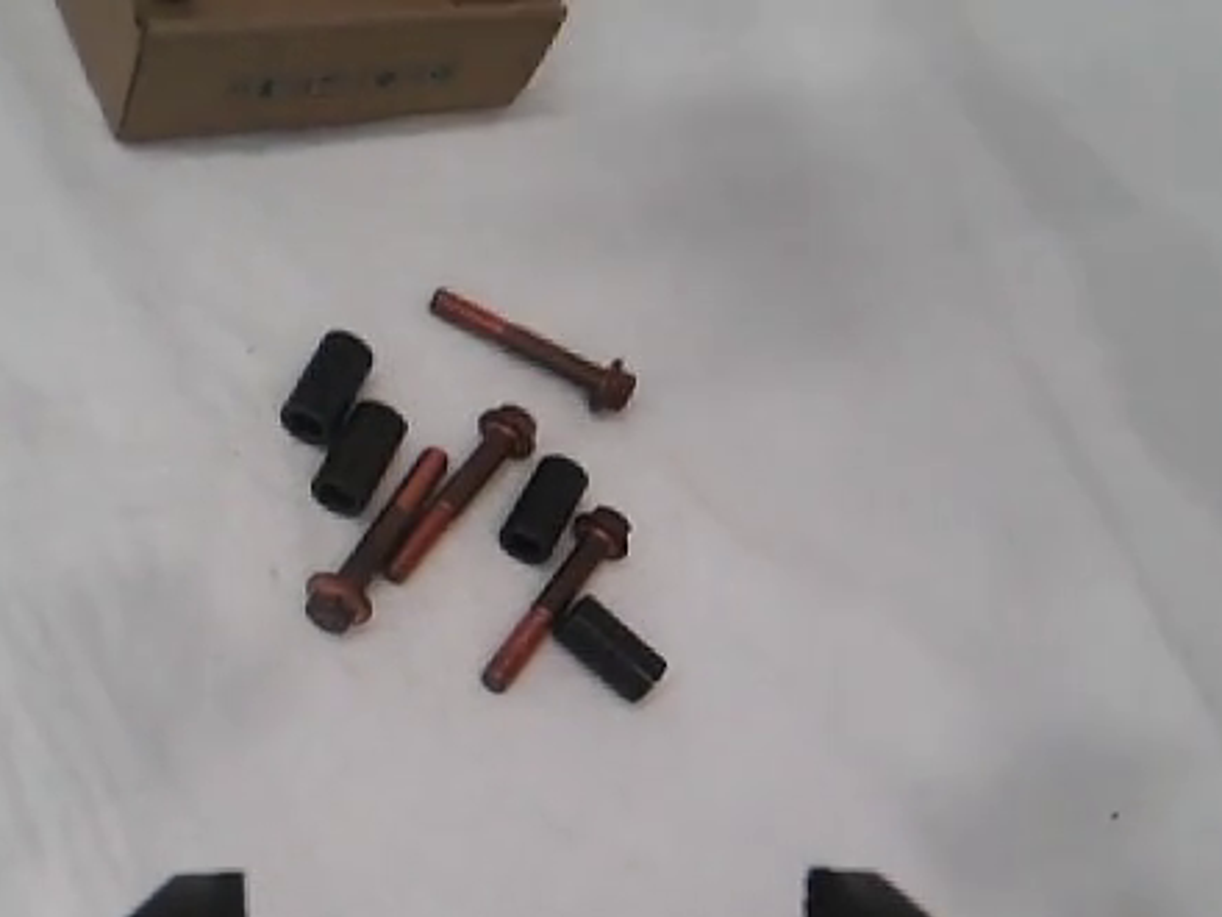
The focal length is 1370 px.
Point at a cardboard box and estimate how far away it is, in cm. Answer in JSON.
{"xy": [179, 68], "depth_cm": 40.4}
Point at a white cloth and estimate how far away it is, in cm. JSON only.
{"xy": [998, 298], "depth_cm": 57.5}
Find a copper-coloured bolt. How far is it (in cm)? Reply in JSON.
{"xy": [604, 529], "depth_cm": 43.5}
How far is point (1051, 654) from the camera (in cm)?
51.4
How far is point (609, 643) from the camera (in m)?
0.422
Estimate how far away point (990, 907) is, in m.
0.461
